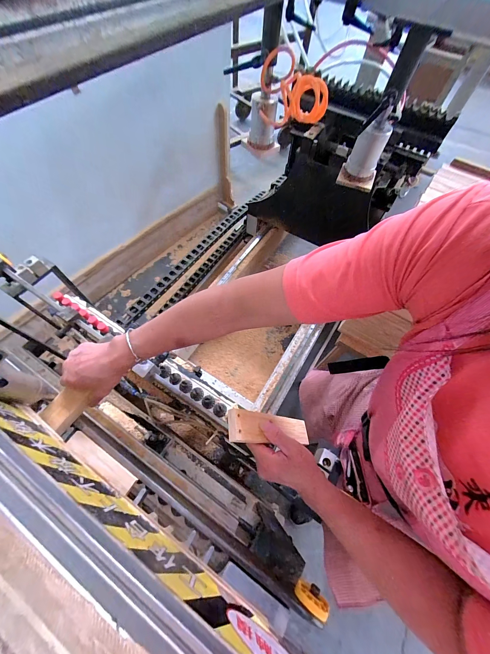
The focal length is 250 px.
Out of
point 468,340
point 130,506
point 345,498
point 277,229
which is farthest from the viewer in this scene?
point 277,229

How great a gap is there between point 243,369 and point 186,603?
4.081 ft

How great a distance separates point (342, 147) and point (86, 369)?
4.377ft

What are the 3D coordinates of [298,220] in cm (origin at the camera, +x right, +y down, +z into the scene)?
(30.3, -59.9, 138.7)

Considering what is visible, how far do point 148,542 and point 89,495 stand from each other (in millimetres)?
80

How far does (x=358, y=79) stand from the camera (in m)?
1.113

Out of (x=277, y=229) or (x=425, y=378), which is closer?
(x=425, y=378)

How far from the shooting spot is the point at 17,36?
0.135 m

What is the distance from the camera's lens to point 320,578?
0.966 m

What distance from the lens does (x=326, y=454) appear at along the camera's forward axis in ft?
1.456

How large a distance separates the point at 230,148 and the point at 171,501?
2690mm

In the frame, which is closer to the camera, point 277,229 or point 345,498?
point 345,498

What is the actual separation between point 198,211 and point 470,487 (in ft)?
6.253

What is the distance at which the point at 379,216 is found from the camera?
4.365 feet

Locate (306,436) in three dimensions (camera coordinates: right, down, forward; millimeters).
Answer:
(110, 196, 439)

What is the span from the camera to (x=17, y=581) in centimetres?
15.0

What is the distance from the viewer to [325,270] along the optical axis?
0.266 meters

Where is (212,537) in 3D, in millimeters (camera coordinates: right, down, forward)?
(-49, 310, 362)

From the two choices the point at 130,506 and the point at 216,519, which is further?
the point at 216,519

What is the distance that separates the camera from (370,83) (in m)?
1.112

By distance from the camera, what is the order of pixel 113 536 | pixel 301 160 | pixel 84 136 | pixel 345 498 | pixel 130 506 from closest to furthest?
pixel 113 536 < pixel 130 506 < pixel 345 498 < pixel 84 136 < pixel 301 160

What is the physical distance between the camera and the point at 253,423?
35.5 cm

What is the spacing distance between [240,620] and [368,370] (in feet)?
1.663
